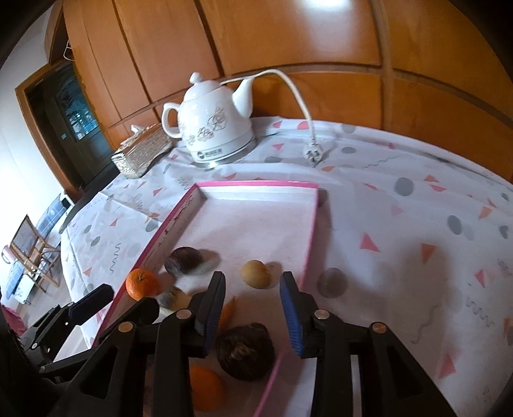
Would you mind estimating how wide the small tan ball-shaped fruit at (x=255, y=274) is (centimeters)? Leave out the unit.
3.0

Camera-to-small tan ball-shaped fruit at (x=255, y=274) range (centimeters)? Leave out the unit.
17.4

